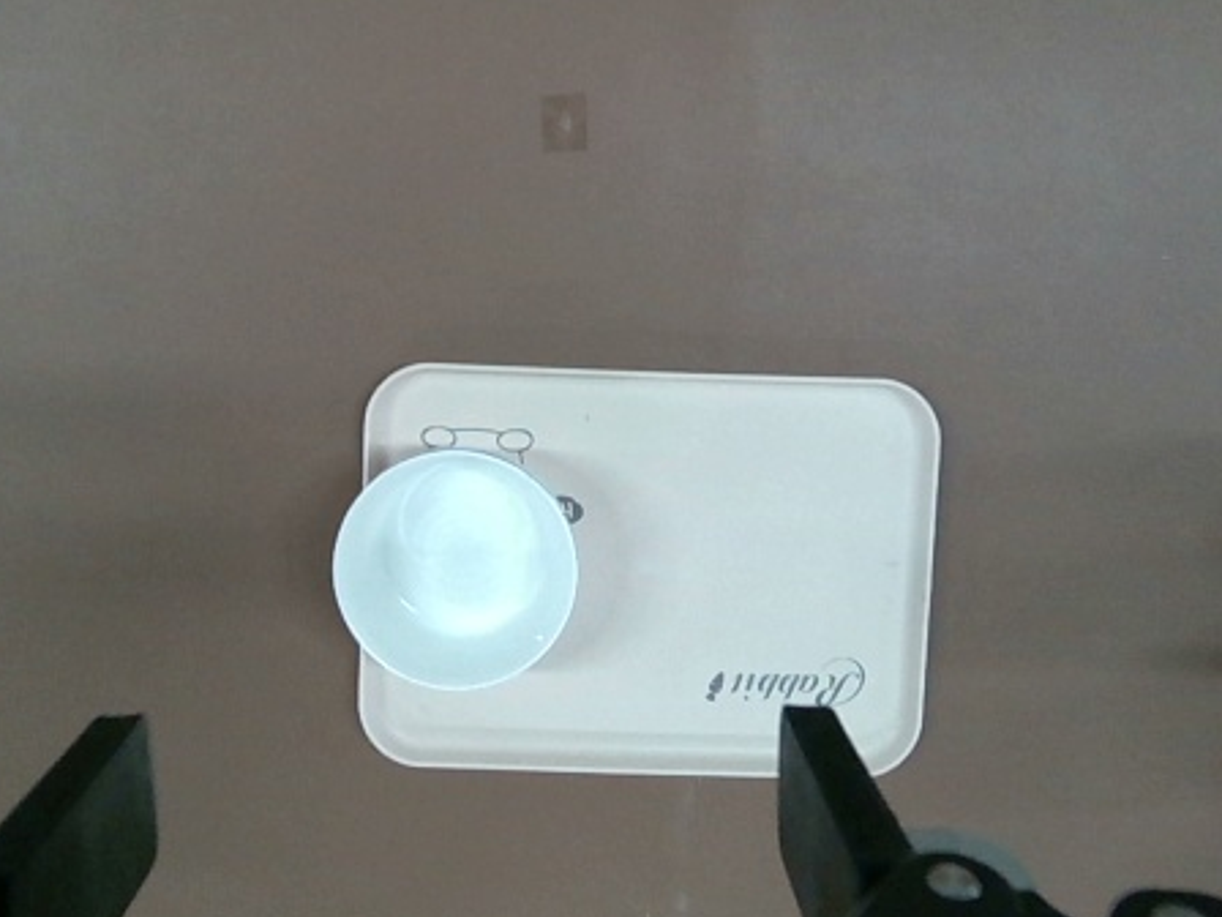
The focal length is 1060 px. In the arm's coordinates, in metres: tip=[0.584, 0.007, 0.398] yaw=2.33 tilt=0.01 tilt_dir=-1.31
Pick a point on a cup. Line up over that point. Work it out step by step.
Cup: pixel (454, 544)
Spot straight below the gripper: (525, 385)
Gap right in the picture: about -0.039 m
Gap up in the picture: about -0.082 m
Picture right, in the arm's axes = (cos(yaw), sin(yaw)) = (cos(2.33), sin(2.33)) = (-0.688, 0.725)
Picture up, in the arm's axes = (-sin(yaw), cos(yaw)) = (-0.725, -0.688)
Move = gap right * picture right + gap up * picture up = -0.039 * (-0.688, 0.725) + (-0.082) * (-0.725, -0.688) = (0.086, 0.028) m
New position = tip + move = (0.584, 0.007) + (0.086, 0.028) = (0.670, 0.035) m
Distance to move = sqrt(0.086^2 + 0.028^2) = 0.090 m
Lined up already (within 0.02 m)? 0.090 >= 0.02, so no
